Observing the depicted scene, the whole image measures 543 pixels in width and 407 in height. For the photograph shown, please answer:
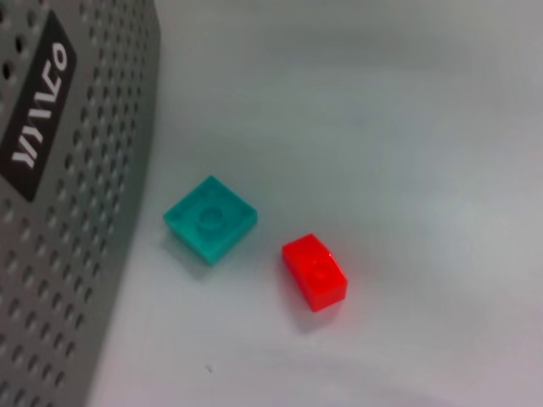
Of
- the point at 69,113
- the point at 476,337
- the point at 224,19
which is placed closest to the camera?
the point at 69,113

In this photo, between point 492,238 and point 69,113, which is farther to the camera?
point 492,238

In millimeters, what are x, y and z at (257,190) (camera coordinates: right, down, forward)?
(-4, -8, 256)

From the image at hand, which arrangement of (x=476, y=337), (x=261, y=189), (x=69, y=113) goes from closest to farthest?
(x=69, y=113) < (x=476, y=337) < (x=261, y=189)

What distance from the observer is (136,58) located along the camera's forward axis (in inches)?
9.40

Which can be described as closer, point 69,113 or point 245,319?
point 69,113

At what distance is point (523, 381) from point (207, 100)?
20.2cm

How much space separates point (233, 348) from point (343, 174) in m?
0.10

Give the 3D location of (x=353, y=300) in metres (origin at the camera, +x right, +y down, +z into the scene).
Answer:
(0.038, 0.041, 0.223)

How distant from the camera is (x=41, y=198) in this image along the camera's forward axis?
0.15 metres

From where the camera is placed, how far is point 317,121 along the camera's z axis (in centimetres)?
27.5

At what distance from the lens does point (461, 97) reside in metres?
0.28

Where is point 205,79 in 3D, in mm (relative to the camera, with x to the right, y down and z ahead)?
(-34, -73, 296)

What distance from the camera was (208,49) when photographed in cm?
30.9

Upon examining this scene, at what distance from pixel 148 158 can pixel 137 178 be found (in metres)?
0.02

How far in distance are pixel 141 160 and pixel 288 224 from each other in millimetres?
77

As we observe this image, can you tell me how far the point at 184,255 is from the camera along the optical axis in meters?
0.24

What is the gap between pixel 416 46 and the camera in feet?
0.98

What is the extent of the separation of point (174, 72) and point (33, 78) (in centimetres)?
15.7

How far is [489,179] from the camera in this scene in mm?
251

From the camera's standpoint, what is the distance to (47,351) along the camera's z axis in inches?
6.51

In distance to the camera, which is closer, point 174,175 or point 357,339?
point 357,339

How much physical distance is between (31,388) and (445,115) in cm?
22.5
